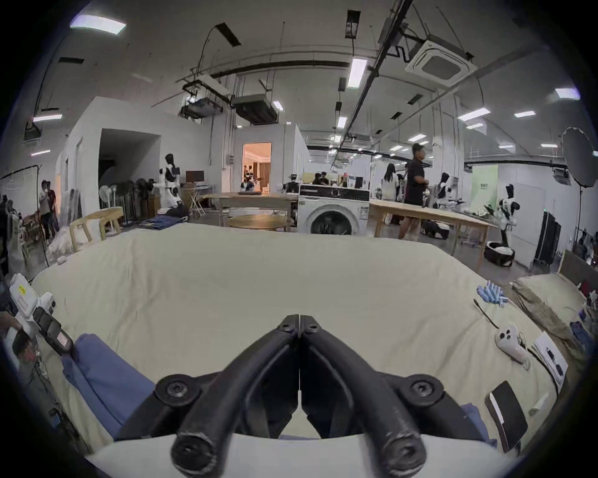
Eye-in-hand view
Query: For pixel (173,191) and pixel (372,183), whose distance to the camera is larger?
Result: That would be pixel (372,183).
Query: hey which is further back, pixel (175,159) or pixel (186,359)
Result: Pixel (175,159) sits farther back.
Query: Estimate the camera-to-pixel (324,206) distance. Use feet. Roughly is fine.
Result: Pixel (324,206) sits about 5 feet away.
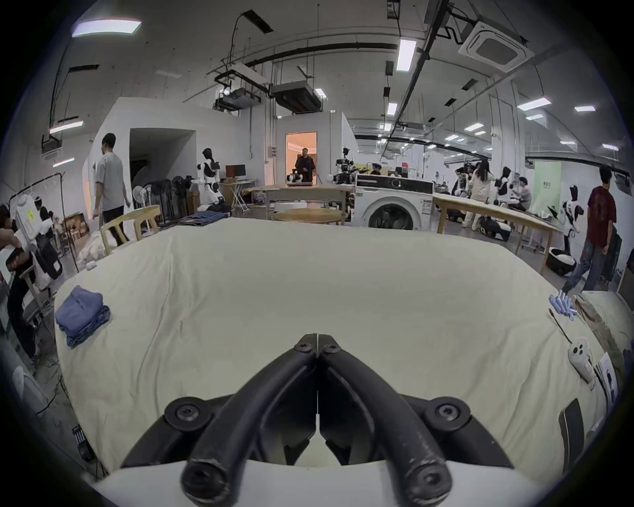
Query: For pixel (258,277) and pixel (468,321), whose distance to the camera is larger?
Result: That would be pixel (258,277).
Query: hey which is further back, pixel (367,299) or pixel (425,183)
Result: Pixel (425,183) sits farther back.
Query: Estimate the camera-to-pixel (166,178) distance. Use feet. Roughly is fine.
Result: Pixel (166,178) sits about 14 feet away.
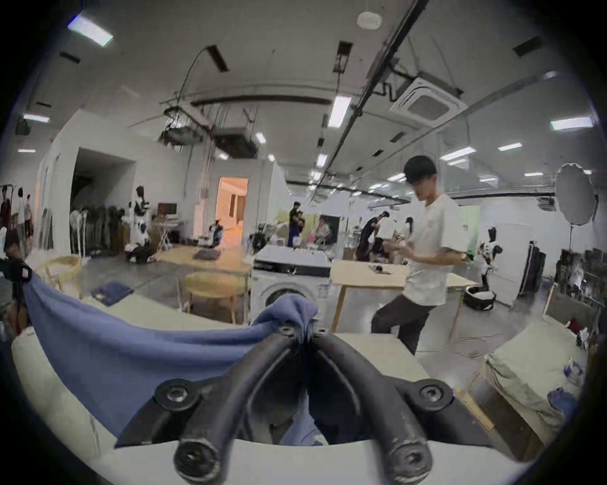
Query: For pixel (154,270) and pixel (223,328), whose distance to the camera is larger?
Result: That would be pixel (154,270).
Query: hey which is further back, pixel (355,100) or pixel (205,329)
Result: Pixel (355,100) sits farther back.
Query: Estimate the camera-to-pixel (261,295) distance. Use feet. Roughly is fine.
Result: Pixel (261,295) sits about 4 feet away.
